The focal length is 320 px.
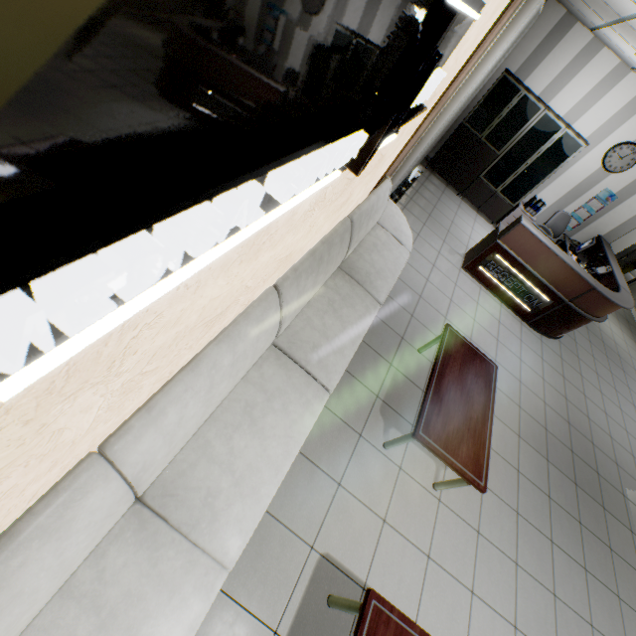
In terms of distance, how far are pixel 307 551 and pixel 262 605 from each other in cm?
42

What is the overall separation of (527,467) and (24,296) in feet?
16.2

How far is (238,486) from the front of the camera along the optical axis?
176cm

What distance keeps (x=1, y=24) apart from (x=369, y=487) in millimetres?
3158

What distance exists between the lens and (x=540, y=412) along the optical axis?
4.64 m

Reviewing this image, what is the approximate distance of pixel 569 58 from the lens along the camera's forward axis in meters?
6.04

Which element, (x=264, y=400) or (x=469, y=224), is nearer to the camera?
(x=264, y=400)

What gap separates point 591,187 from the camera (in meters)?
6.98

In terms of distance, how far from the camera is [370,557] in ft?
8.20

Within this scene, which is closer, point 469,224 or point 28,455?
point 28,455

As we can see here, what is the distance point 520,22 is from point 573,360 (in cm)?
553

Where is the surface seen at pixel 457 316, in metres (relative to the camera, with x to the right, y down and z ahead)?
(2.17, -0.02, 4.94)

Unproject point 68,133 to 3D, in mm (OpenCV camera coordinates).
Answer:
(-258, -190, 329)

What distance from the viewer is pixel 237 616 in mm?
1958

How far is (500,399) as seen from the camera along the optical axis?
171 inches

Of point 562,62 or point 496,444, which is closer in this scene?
point 496,444

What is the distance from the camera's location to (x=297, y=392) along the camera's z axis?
224 centimetres

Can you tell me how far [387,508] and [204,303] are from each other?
2483 millimetres

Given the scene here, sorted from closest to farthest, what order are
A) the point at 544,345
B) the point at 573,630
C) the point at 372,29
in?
the point at 372,29 → the point at 573,630 → the point at 544,345

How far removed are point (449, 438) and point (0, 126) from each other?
3167 mm

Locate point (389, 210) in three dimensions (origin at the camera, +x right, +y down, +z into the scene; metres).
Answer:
(0.95, -1.45, 4.27)

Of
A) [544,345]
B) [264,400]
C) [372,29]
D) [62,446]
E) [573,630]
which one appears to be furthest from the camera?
[544,345]

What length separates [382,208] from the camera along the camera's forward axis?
3654 millimetres
